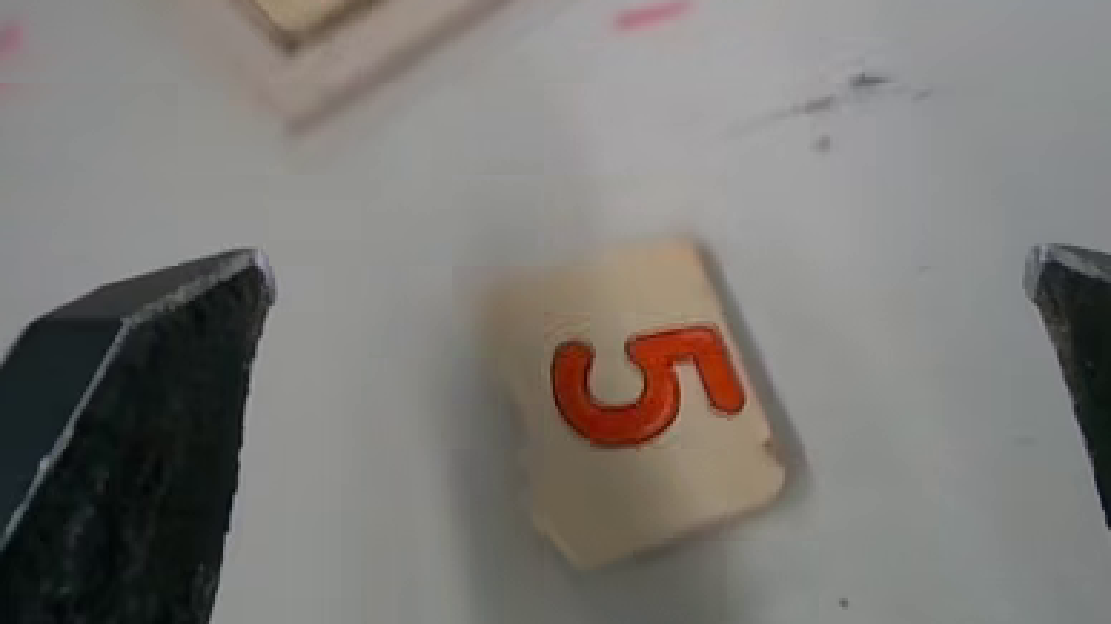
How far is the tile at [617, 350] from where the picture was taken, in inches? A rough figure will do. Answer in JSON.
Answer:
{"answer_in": 5}
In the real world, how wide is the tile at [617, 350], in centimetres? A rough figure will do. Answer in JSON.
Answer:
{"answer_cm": 3}
